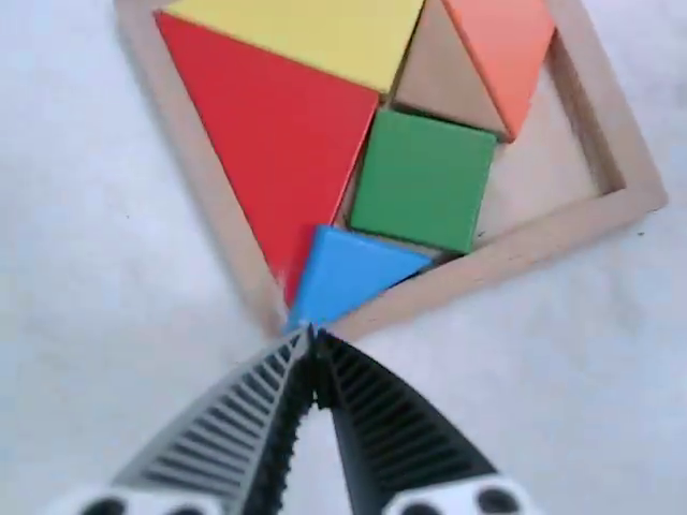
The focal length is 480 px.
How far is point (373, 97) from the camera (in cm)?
13.7
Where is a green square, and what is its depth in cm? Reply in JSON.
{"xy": [422, 179], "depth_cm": 13.8}
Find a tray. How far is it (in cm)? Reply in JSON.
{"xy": [608, 107], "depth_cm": 13.7}
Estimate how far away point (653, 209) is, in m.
0.138
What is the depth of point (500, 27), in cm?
13.6
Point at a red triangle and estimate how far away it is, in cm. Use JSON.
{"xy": [268, 138], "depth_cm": 13.9}
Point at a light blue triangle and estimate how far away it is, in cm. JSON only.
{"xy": [349, 275], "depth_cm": 14.0}
